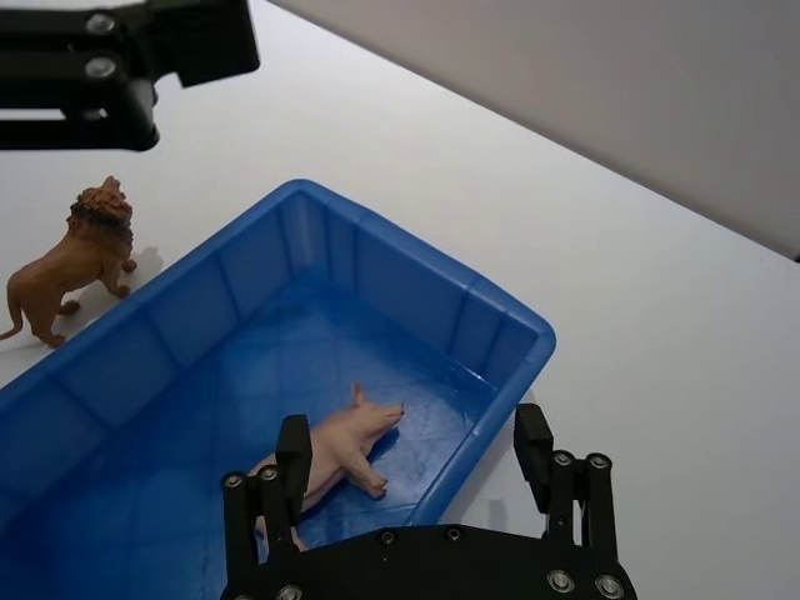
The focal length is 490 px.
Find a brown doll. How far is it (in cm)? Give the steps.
Location: (75, 256)
Edge pixels: (31, 331), (132, 209)
Span in the image = √((132 − 31)² + (331 − 209)²) = 158 px
Real span ≈ 9.0 cm
Distance from the camera = focal length × real span / span in the image = 490 × 9.0 / 158 = 27.9 cm
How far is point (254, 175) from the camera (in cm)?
40.1
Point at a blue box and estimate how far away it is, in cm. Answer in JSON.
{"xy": [413, 250], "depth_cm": 26.8}
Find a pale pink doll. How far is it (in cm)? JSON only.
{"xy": [334, 451], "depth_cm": 24.1}
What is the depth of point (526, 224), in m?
0.385
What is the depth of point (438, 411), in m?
0.287
